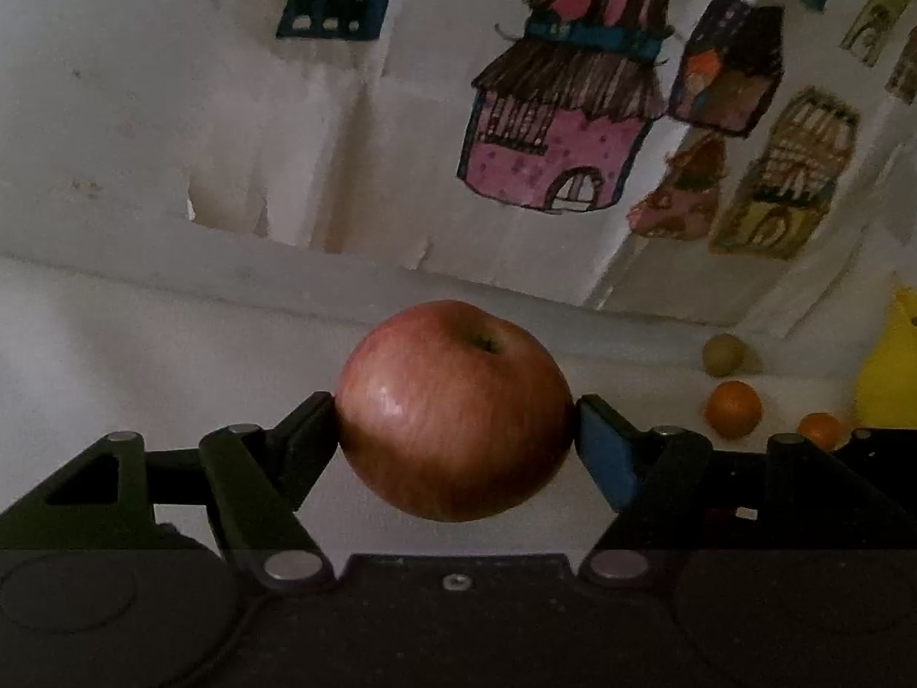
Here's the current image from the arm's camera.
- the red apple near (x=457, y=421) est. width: 62 millimetres.
